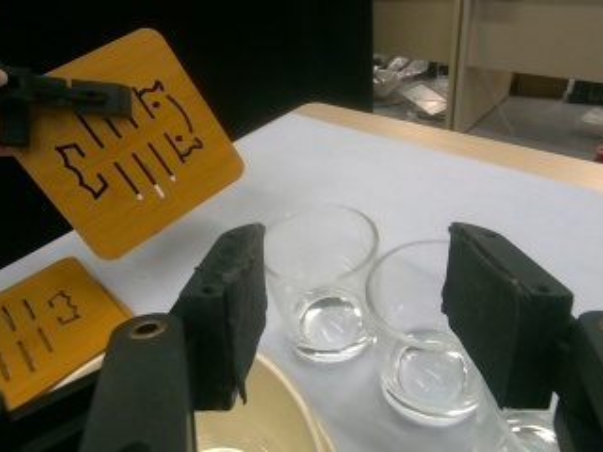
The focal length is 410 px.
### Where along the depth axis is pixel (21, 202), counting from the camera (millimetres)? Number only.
989

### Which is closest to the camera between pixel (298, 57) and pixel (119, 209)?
pixel (119, 209)

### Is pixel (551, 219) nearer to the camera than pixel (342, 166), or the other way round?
pixel (551, 219)

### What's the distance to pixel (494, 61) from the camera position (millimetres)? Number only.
1553

